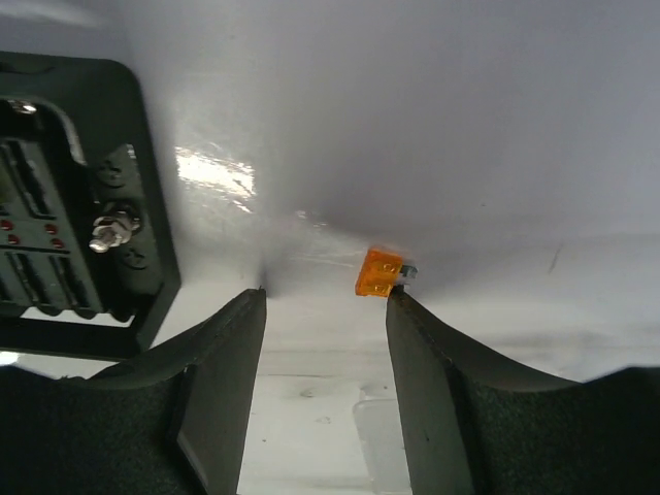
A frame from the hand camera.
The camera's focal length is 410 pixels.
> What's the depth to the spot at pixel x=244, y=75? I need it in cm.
10.7 centimeters
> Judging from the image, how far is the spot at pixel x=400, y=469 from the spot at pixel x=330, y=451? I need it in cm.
4.3 centimeters
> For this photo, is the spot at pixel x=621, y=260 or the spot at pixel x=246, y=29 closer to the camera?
the spot at pixel x=246, y=29
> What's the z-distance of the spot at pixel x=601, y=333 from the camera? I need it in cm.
15.6 centimeters
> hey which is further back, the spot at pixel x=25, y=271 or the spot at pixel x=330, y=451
the spot at pixel x=330, y=451
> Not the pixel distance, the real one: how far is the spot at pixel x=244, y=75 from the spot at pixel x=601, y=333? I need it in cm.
15.8 centimeters
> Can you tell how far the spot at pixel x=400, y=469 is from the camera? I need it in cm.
23.1 centimeters
